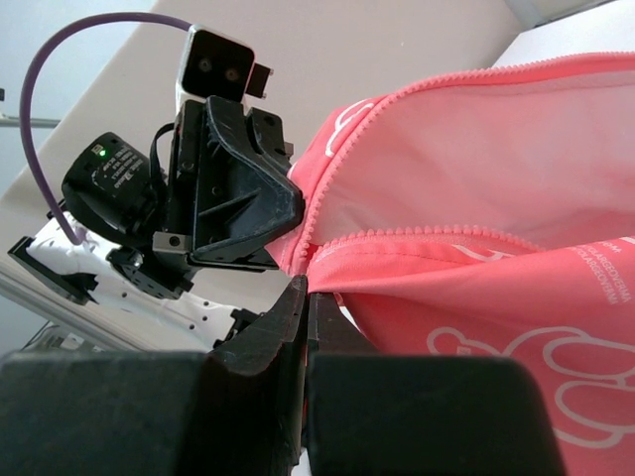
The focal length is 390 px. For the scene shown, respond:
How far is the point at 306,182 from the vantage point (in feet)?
0.567

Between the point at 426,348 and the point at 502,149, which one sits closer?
the point at 426,348

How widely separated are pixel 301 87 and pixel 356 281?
708 millimetres

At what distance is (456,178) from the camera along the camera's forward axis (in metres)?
0.169

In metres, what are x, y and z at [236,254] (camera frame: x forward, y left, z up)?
(0.205, 0.047, -0.010)

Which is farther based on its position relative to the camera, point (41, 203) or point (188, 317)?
point (41, 203)

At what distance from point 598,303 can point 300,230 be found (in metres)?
0.107

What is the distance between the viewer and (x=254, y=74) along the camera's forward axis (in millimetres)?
276

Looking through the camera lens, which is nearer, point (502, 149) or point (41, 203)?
point (502, 149)

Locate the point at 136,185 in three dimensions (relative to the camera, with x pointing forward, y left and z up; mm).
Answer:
(282, 138, 36)

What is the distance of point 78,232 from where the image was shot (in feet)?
1.363

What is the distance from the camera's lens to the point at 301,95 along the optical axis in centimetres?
76.4

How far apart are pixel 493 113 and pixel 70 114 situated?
0.735 metres

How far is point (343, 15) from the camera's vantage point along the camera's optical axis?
2.440 ft

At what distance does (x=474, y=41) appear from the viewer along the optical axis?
31.73 inches

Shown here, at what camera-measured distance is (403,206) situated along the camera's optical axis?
0.556 ft

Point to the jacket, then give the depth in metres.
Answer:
(476, 188), 0.170 metres

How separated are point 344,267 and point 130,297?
457mm
